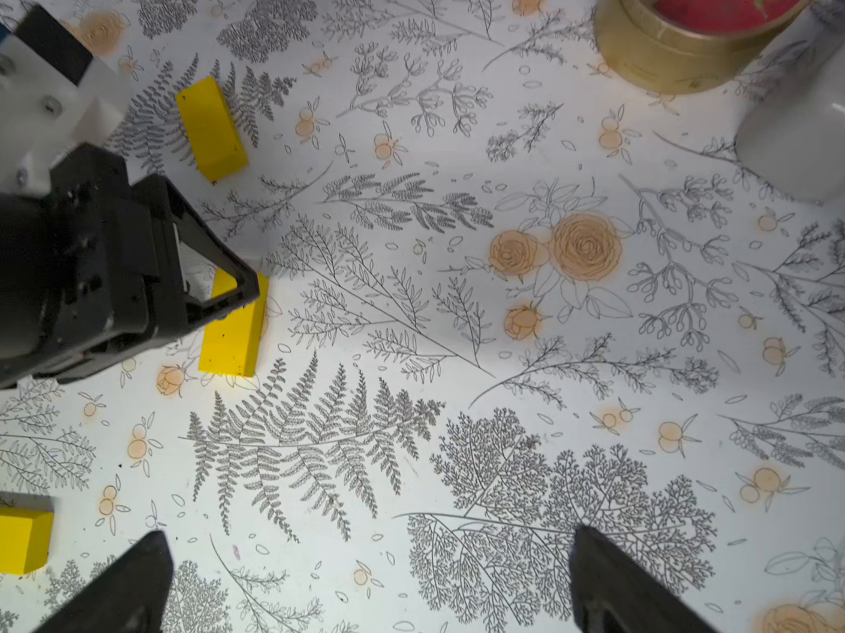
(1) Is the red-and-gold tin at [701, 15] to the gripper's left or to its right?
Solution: right
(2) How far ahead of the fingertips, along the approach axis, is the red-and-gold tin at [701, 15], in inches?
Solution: about 7.7 inches
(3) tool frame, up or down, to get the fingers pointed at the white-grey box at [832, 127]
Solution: up
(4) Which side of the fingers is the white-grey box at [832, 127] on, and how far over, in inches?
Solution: right: 8.7 inches
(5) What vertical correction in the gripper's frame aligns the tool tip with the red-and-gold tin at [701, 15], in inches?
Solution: up: 5.0 inches
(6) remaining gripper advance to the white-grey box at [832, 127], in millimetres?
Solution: about 150 millimetres
